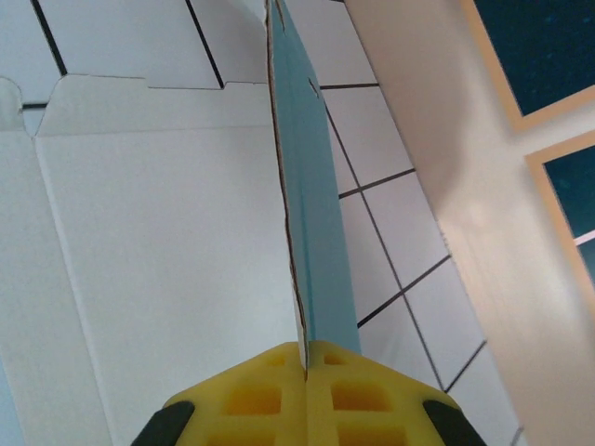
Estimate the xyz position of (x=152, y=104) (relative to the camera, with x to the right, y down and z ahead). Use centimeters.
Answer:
(-9.1, -7.7, 23.1)

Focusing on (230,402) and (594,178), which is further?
(594,178)

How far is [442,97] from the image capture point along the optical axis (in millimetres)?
354

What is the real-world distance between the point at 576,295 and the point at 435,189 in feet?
0.511

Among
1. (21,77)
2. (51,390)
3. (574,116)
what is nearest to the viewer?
(51,390)

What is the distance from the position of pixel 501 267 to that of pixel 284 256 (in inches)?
9.12

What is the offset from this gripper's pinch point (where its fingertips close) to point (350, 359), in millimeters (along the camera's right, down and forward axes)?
(9, -6, -14)

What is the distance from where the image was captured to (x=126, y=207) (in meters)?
0.205

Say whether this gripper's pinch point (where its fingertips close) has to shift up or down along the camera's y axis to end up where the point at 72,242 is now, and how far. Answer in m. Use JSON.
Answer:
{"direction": "up", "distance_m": 0.027}

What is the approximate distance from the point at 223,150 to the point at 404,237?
193mm

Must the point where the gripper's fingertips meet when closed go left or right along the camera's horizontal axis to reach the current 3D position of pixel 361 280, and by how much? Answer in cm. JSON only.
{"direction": "right", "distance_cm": 5.0}

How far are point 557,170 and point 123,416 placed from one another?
14.05 inches

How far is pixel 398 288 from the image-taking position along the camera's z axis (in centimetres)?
32.7

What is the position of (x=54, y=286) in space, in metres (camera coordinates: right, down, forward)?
(-0.117, 0.029, 0.175)

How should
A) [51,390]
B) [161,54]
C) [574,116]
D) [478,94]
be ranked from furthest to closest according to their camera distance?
[478,94], [574,116], [161,54], [51,390]

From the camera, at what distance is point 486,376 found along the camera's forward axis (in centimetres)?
37.6

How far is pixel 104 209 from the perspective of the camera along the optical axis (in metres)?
0.198

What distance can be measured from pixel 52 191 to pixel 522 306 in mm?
395

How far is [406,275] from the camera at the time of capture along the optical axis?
339mm

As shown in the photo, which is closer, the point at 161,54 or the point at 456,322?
the point at 161,54

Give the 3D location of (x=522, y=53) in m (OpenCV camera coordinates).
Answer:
(0.186, -0.143, 0.299)

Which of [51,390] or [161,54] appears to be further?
[161,54]

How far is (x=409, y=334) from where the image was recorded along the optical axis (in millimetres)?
320

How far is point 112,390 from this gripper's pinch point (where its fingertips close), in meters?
0.134

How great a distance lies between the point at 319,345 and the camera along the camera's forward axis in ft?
0.284

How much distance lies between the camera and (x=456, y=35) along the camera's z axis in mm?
330

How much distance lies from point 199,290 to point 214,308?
14 mm
